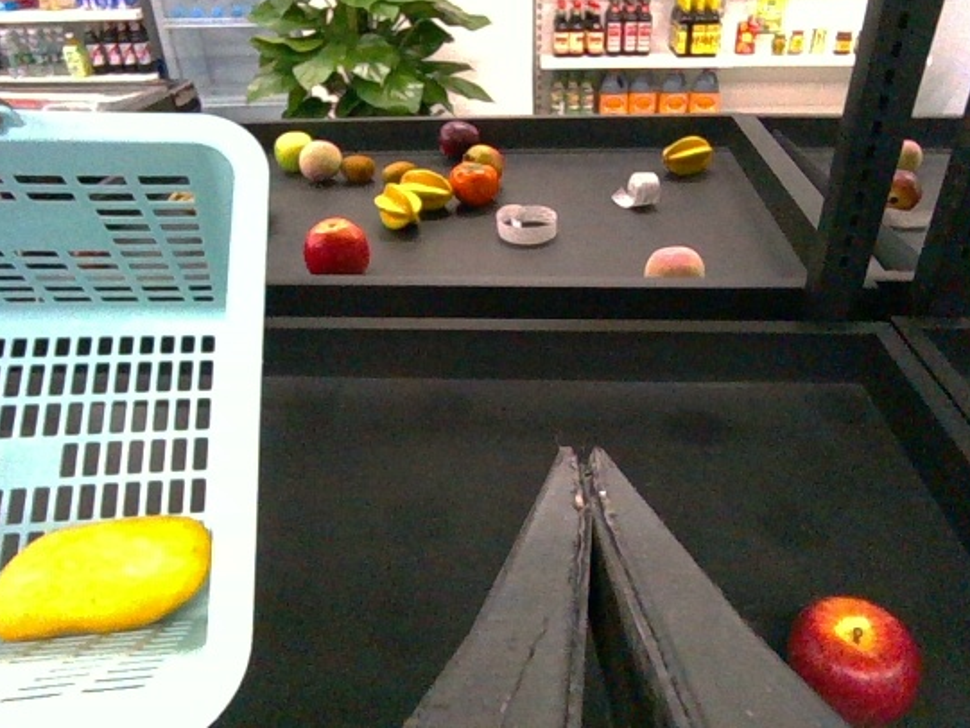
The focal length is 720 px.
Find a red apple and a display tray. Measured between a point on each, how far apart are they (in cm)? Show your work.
Red apple: pixel (336, 248), depth ≈ 98.0 cm
Display tray: pixel (811, 467), depth ≈ 68.6 cm
Gap across the image ≈ 57.8 cm
Depth gap = 98.0 - 68.6 = 29.4 cm
Total distance = sqrt(gap across the image^2 + depth gap^2) = sqrt(57.8^2 + 29.4^2) = 64.8 cm
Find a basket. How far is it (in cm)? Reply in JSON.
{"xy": [101, 239], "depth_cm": 41.9}
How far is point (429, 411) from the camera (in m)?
0.76
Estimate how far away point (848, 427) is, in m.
0.73
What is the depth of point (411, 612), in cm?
55.8
